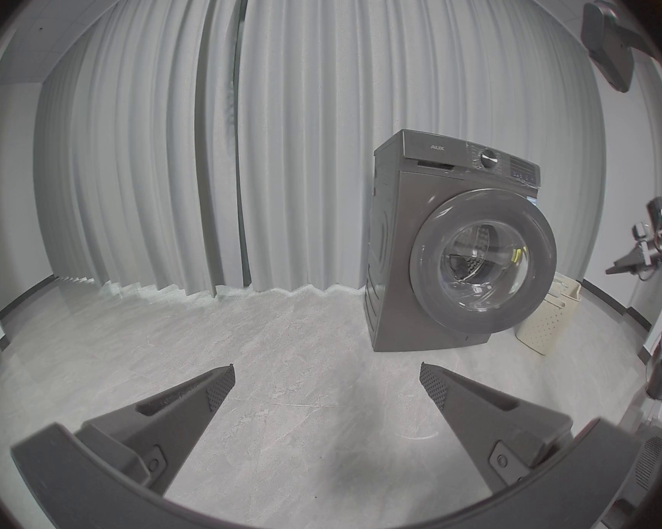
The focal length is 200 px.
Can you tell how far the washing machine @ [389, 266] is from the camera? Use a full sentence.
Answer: Relative to the camera, the washing machine @ [389, 266] sits at a depth of 63.7 cm.
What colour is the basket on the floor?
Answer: Cream
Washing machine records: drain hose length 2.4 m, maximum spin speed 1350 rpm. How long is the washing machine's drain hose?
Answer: 2.4 m
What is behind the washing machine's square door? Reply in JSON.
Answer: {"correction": "The door is round, not square", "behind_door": "the drum"}
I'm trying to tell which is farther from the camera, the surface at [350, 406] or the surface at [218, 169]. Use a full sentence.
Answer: Comparing how far the surface at [350, 406] and the surface at [218, 169] are from the camera, the farther is the surface at [218, 169].
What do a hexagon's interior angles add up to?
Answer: The interior angles of a hexagon add up to 720 degrees.
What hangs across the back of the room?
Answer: Long pleated curtains
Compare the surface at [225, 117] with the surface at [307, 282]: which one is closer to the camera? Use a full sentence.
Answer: Of the surface at [225, 117] and the surface at [307, 282], the shallower in depth is the surface at [225, 117].
